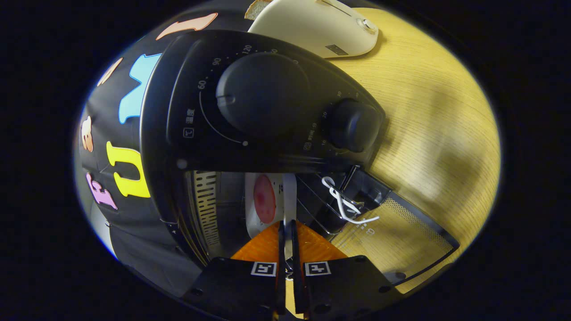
Prompt: Report the depth value at the toaster oven located at (250, 116).
Response: Looks like 2.2 in.

Prompt: Report the depth value at point (333, 88).
Response: Looks like 2.8 in.

Prompt: Report the depth value at point (246, 163).
Response: Looks like 2.8 in.

Prompt: Report the depth value at point (329, 145).
Response: Looks like 3.6 in.

Prompt: Report the depth value at point (215, 169).
Response: Looks like 2.6 in.

Prompt: Report the depth value at point (338, 150).
Response: Looks like 3.9 in.

